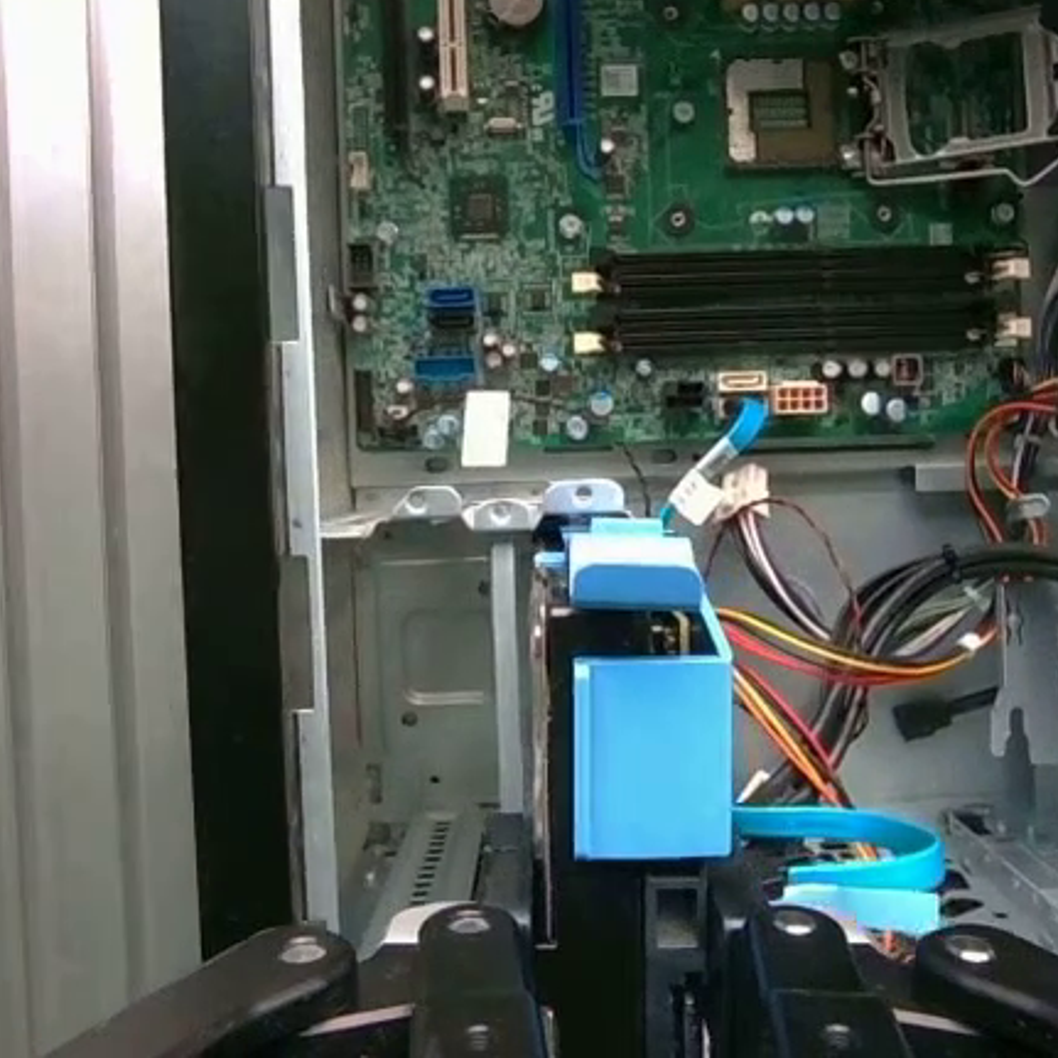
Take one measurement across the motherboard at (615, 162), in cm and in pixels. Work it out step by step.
Real size ~ 23.6 cm
Opposite edges: (347, 166), (1024, 158)
Size in the image = sqrt((1024 - 347)**2 + (166 - 158)**2) = 677 px
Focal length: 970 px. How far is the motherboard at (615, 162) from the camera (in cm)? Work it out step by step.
Depth = focal length * real size / size in the image = 970 * 23.6 / 677 = 33.8 cm
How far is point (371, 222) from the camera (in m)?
0.345
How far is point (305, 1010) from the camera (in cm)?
9.6
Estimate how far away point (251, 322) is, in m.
0.191
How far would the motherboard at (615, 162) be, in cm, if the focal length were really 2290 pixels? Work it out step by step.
Depth = focal length * real size / size in the image = 2290 * 23.6 / 677 = 79.8 cm
